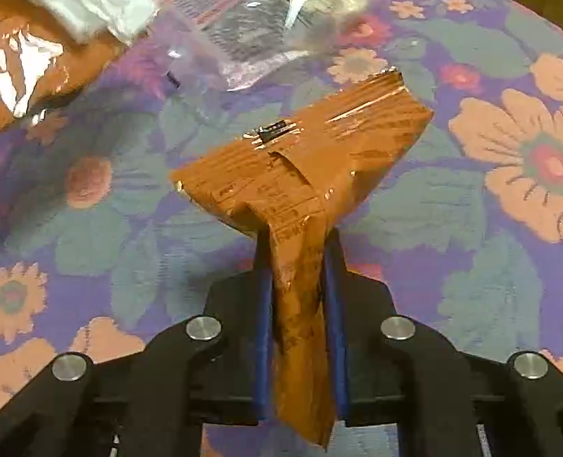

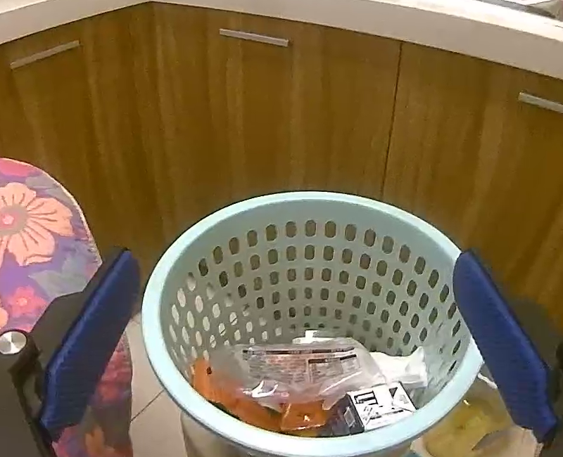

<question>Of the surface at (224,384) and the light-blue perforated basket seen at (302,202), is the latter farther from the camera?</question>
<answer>yes</answer>
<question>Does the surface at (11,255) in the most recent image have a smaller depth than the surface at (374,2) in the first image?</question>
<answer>yes</answer>
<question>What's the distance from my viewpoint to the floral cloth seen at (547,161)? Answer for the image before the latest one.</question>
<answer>about 0.204 meters</answer>
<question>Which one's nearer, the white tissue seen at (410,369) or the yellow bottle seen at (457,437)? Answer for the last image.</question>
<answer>the white tissue</answer>
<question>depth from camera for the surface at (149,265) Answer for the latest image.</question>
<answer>about 1.119 meters</answer>
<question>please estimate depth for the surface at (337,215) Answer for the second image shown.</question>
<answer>about 0.439 meters</answer>
